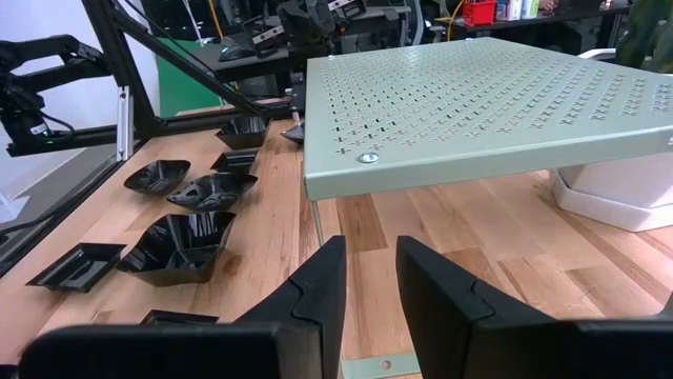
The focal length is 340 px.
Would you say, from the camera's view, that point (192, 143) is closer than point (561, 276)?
No

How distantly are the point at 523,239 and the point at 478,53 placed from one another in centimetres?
19.4

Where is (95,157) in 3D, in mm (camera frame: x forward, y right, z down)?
(631, -464, -60)

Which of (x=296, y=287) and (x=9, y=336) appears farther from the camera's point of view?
(x=9, y=336)

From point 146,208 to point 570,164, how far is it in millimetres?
457

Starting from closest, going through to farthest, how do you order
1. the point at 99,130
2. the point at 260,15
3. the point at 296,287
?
1. the point at 296,287
2. the point at 260,15
3. the point at 99,130

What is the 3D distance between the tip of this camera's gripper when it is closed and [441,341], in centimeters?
4.2

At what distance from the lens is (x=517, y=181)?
1.345 feet

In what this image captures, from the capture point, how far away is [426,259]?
0.09 metres

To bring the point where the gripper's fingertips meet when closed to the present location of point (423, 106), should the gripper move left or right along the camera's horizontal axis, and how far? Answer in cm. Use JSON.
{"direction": "right", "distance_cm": 4.0}

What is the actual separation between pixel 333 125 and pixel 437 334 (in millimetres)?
145

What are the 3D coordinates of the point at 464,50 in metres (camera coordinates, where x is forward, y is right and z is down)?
(0.374, 0.134, -0.154)

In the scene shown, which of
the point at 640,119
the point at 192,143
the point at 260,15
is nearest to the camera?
the point at 640,119

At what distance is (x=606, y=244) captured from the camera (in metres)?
0.30

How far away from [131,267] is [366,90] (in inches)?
10.12

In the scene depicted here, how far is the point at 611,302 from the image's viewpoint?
25.1cm

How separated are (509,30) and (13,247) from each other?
9.610ft

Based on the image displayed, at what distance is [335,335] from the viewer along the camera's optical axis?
0.08 metres

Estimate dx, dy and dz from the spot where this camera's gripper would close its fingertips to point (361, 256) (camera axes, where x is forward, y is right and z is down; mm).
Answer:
(210, 7, 44)

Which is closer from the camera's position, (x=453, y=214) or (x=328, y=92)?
(x=328, y=92)

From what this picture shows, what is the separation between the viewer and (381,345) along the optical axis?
23.7 cm

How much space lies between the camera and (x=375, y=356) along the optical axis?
23.0 centimetres

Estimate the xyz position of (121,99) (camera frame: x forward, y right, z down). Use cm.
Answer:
(64.2, -42.2, -17.2)

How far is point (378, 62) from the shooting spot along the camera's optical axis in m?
0.36

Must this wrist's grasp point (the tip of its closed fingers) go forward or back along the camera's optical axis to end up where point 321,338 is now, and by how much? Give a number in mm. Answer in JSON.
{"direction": "back", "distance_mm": 50}

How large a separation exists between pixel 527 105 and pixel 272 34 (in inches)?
16.47

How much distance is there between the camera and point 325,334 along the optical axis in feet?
0.20
